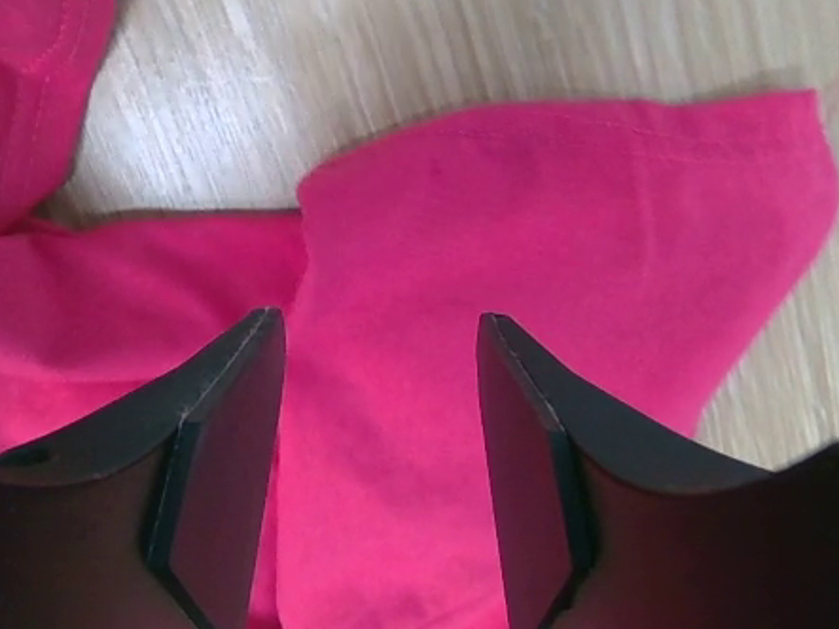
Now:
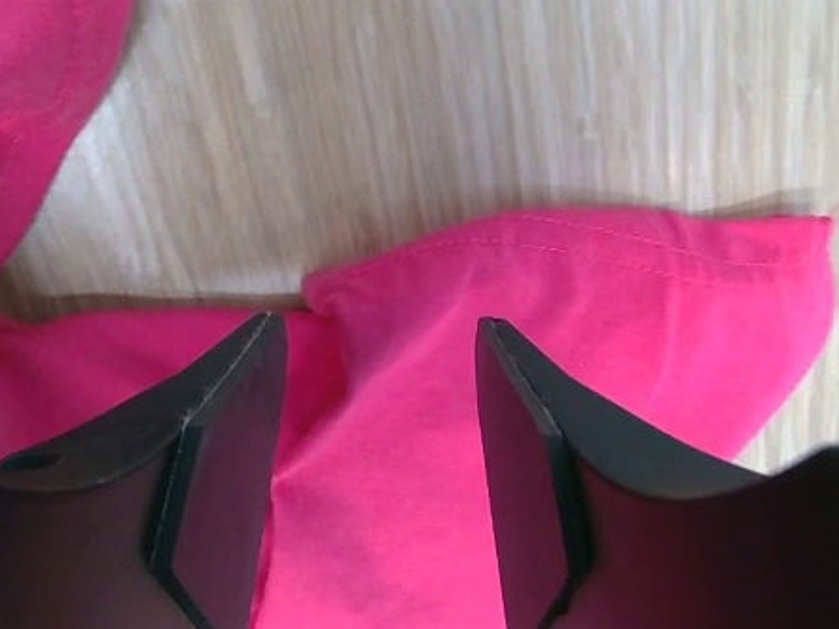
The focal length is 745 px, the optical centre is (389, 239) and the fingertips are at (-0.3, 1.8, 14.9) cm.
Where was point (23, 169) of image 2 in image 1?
[57, 104]
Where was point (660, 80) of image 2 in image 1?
out of view
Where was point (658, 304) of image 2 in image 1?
[630, 185]
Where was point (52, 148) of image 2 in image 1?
[77, 86]
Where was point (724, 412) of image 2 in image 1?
[725, 296]
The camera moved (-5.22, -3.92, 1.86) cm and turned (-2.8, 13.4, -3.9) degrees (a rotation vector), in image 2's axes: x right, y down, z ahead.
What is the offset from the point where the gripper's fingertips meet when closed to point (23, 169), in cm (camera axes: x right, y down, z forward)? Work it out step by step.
In image 1: (57, 104)
Lens distortion: small
Without the rotation = (57, 104) rotated by (2.8, -13.4, 3.9) degrees = (-173, 10)
Disparity in x = -173 - 23 = -196 px
Pixels from centre = -173 - 389 = -562 px
Depth = (focal length * move right - pixels from centre * move ahead) / disparity = (745 * (-5.22) - (-562) * 1.86) / (-196) = (-3888.9 - (-1045.32)) / (-196) = -2843.58 / (-196) = 14.5 cm
Right of the camera = (x - centre x) * depth / focal length = (23 - 389) * 14.5 / 745 = -7.1 cm
Down from the camera = (y - centre y) * depth / focal length = (169 - 239) * 14.5 / 745 = -1.4 cm
From the fingertips = (right, down, depth) - fingertips = (-7.1, -1.4, 14.5) - (-0.3, 1.8, 14.9) = (-6.8, -3.2, -0.4) cm
If I closed now, would that point be between the fingertips? no
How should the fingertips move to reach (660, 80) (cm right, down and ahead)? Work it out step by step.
In image 1: out of view, so can't triangulate
Depth: about 18.9 cm
Right of the camera = (x - centre x) * depth / focal length = (660 - 389) * 18.9 / 745 = 6.9 cm
Down from the camera = (y - centre y) * depth / focal length = (80 - 239) * 18.9 / 745 = -4.0 cm
From the fingertips = (right, down, depth) - fingertips = (6.9, -4.0, 18.9) - (-0.3, 1.8, 14.9) = (7.2, -5.8, 4.0) cm
If I closed now, would that point be between the fingertips? no
